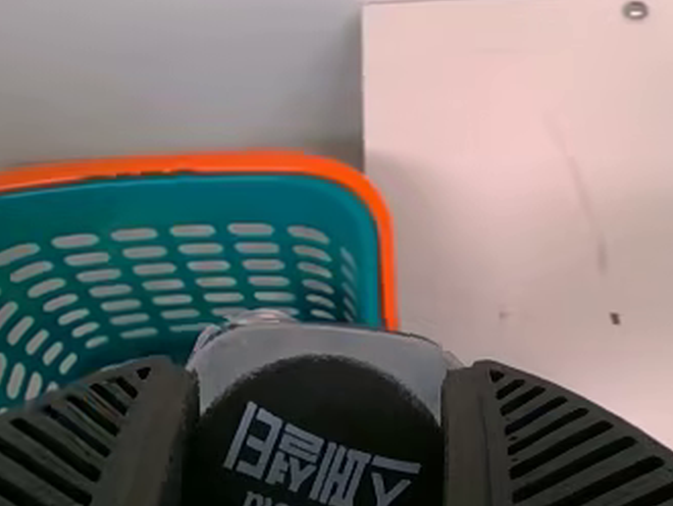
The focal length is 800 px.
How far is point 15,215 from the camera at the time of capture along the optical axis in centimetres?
43.9

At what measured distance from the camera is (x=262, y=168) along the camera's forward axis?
41.8 centimetres

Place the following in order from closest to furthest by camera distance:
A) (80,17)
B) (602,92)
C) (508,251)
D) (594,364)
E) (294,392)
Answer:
(294,392) → (594,364) → (508,251) → (602,92) → (80,17)

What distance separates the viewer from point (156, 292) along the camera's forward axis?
0.52m

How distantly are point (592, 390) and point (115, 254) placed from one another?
0.28 m

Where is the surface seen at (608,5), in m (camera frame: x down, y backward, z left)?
(-0.155, -0.499, -0.171)

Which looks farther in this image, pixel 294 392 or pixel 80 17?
pixel 80 17

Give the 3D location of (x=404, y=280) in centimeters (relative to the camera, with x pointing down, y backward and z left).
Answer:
(1.5, -42.8, -3.7)

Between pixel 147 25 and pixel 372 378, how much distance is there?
46.9 cm

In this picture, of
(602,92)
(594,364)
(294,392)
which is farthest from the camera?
(602,92)

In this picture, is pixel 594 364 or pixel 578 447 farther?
pixel 594 364

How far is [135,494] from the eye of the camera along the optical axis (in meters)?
0.09

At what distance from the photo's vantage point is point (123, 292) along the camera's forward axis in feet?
1.68

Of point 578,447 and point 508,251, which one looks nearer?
point 578,447

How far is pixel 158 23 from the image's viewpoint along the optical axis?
532 millimetres

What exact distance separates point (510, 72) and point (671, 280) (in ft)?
0.53

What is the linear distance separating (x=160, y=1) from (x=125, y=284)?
0.18 metres

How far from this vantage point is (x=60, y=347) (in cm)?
53.2

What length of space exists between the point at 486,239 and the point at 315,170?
0.10 meters

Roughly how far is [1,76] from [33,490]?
543 mm

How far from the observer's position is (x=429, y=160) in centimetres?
46.1

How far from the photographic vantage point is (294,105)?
597mm

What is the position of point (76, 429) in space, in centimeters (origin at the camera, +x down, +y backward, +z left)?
(2.3, -10.6, 3.4)
